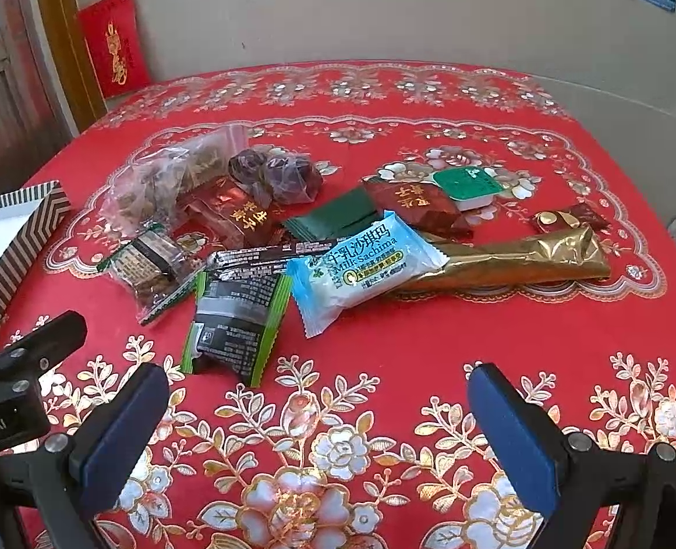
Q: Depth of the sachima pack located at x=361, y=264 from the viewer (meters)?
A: 0.197 m
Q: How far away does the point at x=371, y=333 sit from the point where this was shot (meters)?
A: 0.202 m
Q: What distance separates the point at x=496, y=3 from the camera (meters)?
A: 0.487 m
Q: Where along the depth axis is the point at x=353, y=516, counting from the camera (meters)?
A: 0.133 m
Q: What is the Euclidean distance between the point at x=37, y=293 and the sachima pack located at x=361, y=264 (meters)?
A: 0.274 m
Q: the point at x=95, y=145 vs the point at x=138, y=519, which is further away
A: the point at x=95, y=145
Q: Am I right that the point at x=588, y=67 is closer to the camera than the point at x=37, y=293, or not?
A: no
